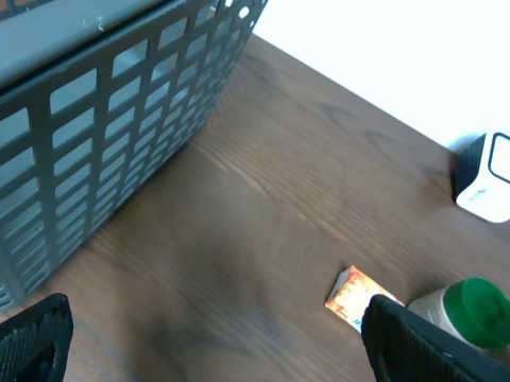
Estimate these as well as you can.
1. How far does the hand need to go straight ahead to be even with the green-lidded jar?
approximately 17.6 cm
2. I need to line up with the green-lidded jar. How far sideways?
right: 24.4 cm
